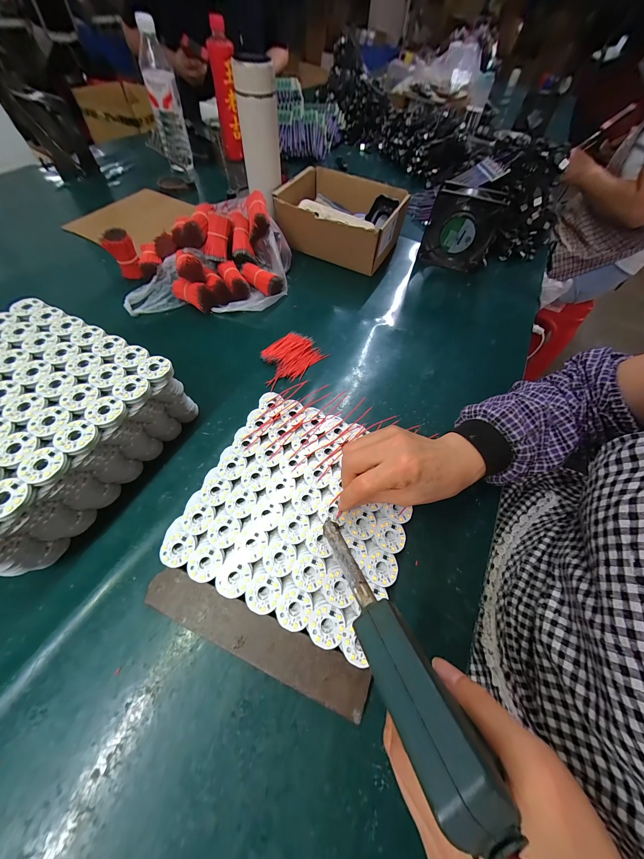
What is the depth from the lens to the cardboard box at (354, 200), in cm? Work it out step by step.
Edge pixels: (272, 194), (399, 237)
Real size parallel to the image plane: about 27.4 cm
Size in pixels = sqrt((399 - 272)^2 + (237 - 194)^2) = 134 px
Focal length: about 270 px
Distance from the camera = focal length * real size / size in pixels = 270 * 27.4 / 134 = 55.2 cm
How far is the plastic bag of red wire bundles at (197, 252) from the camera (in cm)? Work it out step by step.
Edge pixels: (138, 260), (291, 260)
Real size parallel to the image plane: about 27.0 cm
Size in pixels = 291 - 138 = 153 px
Distance from the camera = focal length * real size / size in pixels = 270 * 27.0 / 153 = 47.6 cm
